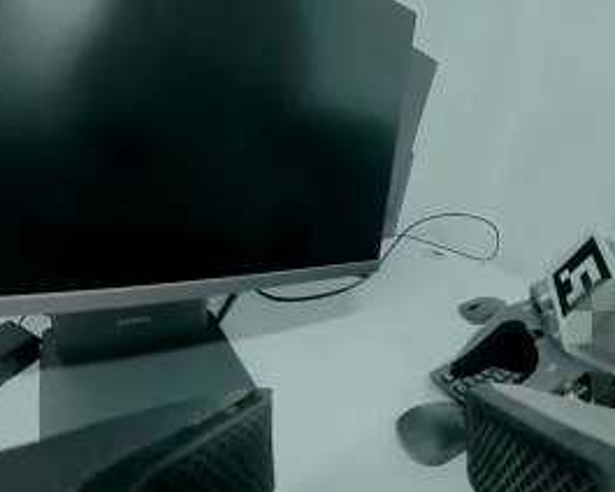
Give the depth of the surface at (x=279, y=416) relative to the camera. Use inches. 13.8
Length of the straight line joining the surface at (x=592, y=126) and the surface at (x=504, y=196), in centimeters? 33.8
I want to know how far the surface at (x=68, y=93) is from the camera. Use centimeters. 22.0
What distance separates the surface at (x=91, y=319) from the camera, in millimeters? 353
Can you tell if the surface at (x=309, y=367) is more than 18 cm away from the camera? yep
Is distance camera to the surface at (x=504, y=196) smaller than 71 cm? nope
